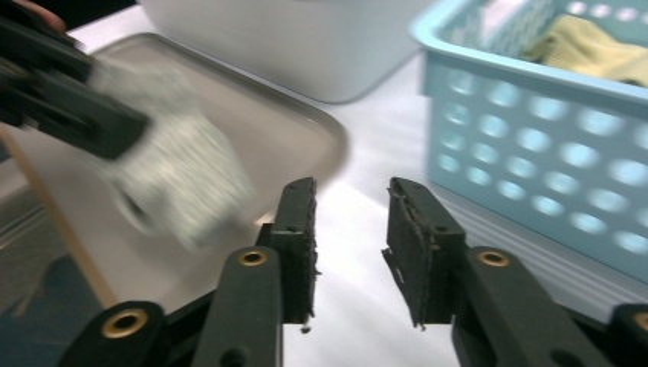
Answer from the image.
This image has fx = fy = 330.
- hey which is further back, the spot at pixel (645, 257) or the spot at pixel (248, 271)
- the spot at pixel (645, 257)
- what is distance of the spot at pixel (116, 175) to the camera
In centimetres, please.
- 14.1 cm
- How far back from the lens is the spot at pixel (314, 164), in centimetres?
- 20.3 cm
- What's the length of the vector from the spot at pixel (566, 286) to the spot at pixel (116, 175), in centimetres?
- 19.6 cm
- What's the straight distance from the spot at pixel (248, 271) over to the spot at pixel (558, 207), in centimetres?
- 13.3 cm
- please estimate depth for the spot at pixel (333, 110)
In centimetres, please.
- 23.8 cm
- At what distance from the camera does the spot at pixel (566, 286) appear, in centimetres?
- 13.8 cm
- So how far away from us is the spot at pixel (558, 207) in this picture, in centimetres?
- 13.6 cm
